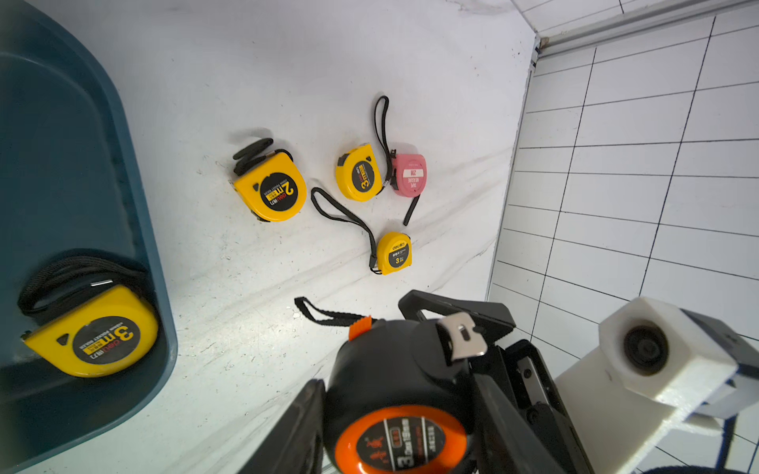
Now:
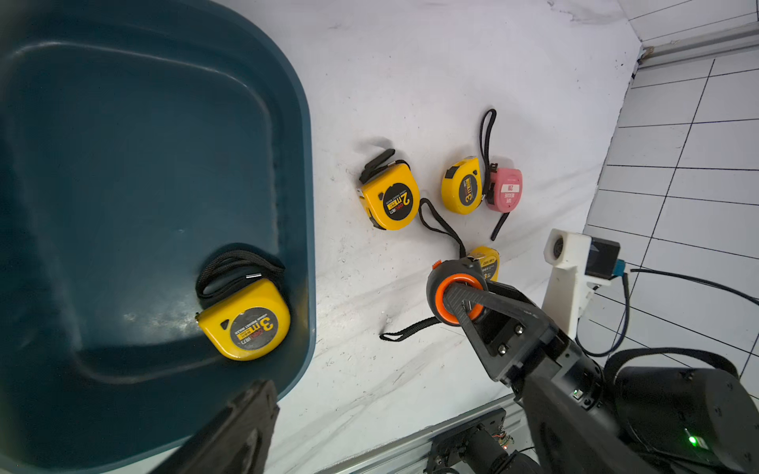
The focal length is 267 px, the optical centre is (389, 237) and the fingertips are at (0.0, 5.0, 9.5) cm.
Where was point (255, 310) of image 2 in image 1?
[106, 319]
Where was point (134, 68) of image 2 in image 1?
out of view
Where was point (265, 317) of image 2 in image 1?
[121, 326]
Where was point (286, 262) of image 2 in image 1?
[147, 265]
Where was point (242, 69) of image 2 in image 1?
[44, 52]
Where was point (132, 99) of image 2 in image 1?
out of view
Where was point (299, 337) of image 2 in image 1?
[162, 348]
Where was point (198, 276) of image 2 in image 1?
[21, 290]
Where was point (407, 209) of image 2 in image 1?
[292, 199]
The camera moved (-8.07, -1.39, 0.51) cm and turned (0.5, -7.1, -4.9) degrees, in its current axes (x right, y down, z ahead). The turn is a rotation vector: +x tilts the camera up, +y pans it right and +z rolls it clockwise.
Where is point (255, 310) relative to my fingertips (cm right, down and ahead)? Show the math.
In image 1: (106, 319)
Lens distortion: small
With the camera's turn undone = (106, 319) rotated by (-0.5, 7.1, 4.9) degrees = (163, 292)
Shift in x = 163 - 255 = -92 px
Pixels from centre = 163 - 389 = -226 px
Depth = (focal length * move right - pixels from centre * move ahead) / shift = (267 * (-8.07) - (-226) * 0.51) / (-92) = (-2154.69 - (-115.26)) / (-92) = -2039.43 / (-92) = 22.2 cm
Right of the camera ≈ -11.2 cm
Down from the camera ≈ 5.7 cm
Offset = (right, down, depth) - fingertips = (-11.2, 5.7, 22.2) - (0.0, 5.0, 9.5) = (-11.2, 0.7, 12.7) cm
Is that point where the fingertips would close? no
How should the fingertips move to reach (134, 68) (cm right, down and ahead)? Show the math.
In image 1: out of view, so can't triangulate
Depth by eye ≈ 16.6 cm
Right of the camera ≈ -15.9 cm
Down from the camera ≈ -9.9 cm
Offset = (right, down, depth) - fingertips = (-15.9, -9.9, 16.6) - (0.0, 5.0, 9.5) = (-15.9, -14.9, 7.1) cm
Is that point where the fingertips would close? no
